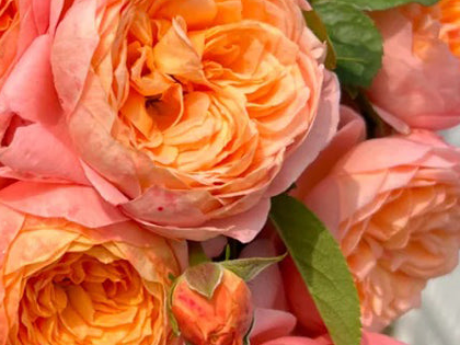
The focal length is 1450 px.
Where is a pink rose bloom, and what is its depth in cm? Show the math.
Location: (179, 84)
Edge pixels: (11, 94), (333, 78)
Span in the image = √((333 - 11)² + (94 - 78)²) = 322 px
True span ≈ 9.4 cm
Distance = focal length × true span / span in the image = 1450 × 9.4 / 322 = 42.3 cm
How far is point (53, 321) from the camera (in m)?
0.440
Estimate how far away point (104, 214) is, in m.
0.421
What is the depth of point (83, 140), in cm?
41.1
